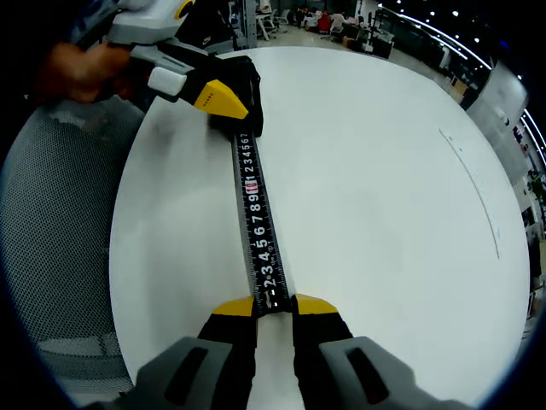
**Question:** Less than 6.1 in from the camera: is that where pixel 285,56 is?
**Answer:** No.

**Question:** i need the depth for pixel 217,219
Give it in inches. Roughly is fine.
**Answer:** Approximately 6 in.

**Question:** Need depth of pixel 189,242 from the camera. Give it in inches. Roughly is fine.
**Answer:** Approximately 6 in.

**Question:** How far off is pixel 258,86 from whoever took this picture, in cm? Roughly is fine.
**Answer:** Approximately 15 cm.

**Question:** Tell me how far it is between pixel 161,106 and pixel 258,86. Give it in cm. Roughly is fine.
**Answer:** Approximately 23 cm.

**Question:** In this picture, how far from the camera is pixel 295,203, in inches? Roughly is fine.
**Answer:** Approximately 6 in.

